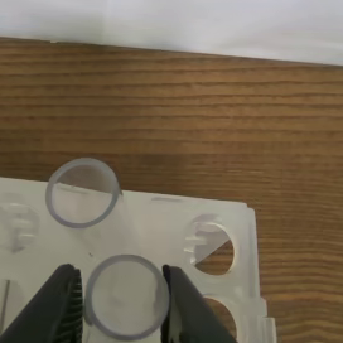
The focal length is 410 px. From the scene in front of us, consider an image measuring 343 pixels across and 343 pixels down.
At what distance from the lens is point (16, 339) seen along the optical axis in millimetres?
69

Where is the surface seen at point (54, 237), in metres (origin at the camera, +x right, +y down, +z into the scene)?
(-0.034, 0.020, 0.119)

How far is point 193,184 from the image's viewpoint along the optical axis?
244 mm

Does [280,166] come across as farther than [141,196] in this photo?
Yes

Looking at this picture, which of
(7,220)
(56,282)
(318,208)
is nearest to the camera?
(56,282)

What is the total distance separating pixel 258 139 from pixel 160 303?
7.75 inches

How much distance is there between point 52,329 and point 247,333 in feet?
0.219

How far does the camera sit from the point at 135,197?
13.2 centimetres

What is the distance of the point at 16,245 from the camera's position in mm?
118

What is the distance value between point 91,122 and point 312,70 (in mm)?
163

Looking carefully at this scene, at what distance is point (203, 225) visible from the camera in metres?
0.136

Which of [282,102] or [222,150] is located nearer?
[222,150]

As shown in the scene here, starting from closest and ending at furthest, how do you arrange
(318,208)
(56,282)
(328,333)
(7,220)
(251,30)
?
(56,282), (7,220), (328,333), (318,208), (251,30)

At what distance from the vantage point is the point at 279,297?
22.7 centimetres

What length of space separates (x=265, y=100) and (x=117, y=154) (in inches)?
4.27

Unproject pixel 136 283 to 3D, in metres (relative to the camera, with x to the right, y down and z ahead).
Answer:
(-0.007, 0.023, 0.084)

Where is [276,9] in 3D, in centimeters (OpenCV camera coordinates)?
(6.4, -10.0, 26.2)

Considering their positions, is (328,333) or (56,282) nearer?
(56,282)

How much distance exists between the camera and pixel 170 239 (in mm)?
132

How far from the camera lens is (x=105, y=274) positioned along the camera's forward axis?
84 millimetres

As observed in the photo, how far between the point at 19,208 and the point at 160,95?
0.163 meters

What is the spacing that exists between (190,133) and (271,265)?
89 mm

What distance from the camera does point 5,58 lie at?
0.832 feet
